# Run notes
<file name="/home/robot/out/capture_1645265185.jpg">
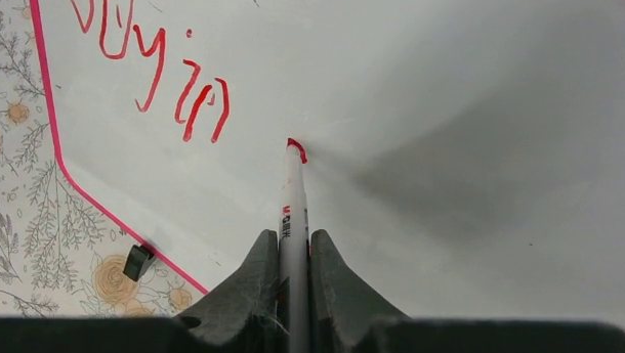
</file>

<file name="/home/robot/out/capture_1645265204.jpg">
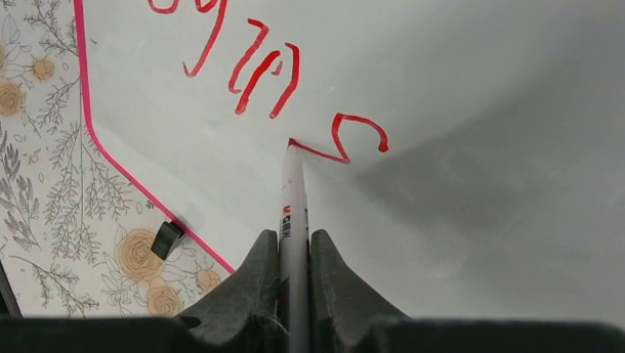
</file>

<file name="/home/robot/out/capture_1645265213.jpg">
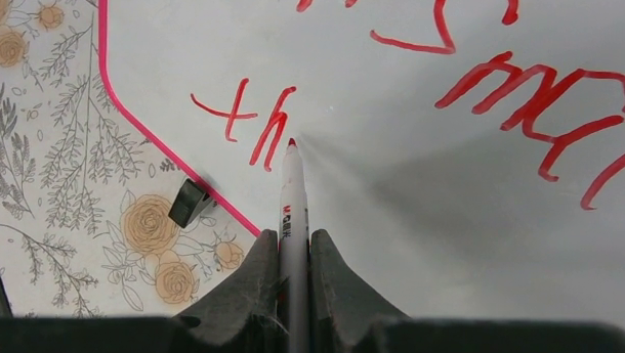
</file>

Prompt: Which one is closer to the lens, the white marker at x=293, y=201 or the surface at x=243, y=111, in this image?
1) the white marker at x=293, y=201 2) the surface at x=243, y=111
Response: 1)

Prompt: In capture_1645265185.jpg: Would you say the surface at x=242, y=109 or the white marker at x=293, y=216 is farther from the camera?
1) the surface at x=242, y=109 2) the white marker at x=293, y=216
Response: 1)

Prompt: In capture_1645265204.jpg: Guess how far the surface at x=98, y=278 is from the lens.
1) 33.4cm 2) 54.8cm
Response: 1)

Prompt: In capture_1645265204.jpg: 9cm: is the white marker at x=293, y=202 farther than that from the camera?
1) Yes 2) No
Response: 1)

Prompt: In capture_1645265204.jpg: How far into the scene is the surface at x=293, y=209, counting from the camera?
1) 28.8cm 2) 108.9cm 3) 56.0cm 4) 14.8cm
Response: 4)

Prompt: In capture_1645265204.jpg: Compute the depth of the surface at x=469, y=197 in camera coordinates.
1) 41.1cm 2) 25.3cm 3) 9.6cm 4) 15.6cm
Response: 4)

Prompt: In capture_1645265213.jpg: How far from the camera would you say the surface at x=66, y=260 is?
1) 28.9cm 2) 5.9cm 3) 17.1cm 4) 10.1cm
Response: 1)

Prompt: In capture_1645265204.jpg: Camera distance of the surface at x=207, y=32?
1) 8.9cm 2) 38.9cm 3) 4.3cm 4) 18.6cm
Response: 4)

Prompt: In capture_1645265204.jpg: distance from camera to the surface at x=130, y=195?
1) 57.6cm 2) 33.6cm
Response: 2)

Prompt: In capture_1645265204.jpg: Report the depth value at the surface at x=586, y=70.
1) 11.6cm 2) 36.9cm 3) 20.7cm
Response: 1)

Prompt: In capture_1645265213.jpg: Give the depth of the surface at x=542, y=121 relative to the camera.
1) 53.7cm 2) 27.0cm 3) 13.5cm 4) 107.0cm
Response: 3)

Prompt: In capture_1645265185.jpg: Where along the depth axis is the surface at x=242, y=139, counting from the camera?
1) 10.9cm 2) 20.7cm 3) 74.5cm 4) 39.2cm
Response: 2)

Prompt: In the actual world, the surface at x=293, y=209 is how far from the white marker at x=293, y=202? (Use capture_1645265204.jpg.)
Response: 0.5cm.

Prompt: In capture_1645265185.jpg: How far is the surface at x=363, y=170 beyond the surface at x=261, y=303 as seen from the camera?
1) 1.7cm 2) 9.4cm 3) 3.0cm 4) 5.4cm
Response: 2)

